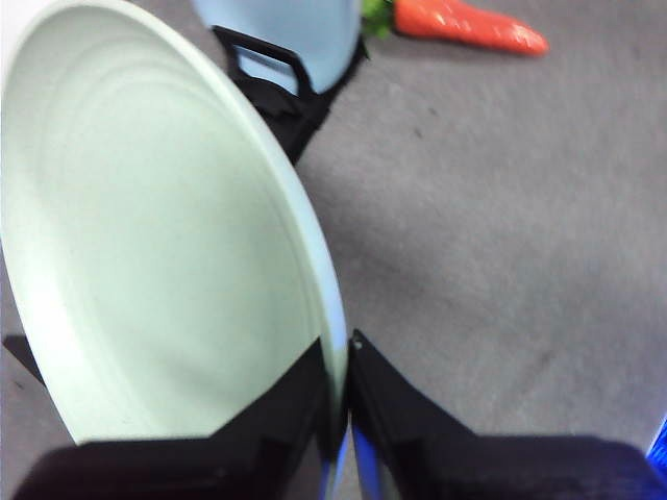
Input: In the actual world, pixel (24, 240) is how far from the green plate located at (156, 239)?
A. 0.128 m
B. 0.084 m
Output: B
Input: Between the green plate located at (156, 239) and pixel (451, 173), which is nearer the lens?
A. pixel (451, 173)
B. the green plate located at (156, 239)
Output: B
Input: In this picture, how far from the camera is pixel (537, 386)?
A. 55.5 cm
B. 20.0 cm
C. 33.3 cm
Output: C
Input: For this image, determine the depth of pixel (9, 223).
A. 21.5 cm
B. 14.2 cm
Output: A
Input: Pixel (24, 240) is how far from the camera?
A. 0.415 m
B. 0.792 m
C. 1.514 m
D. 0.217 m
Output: D
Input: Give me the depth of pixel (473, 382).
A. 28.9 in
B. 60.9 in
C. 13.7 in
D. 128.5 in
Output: C
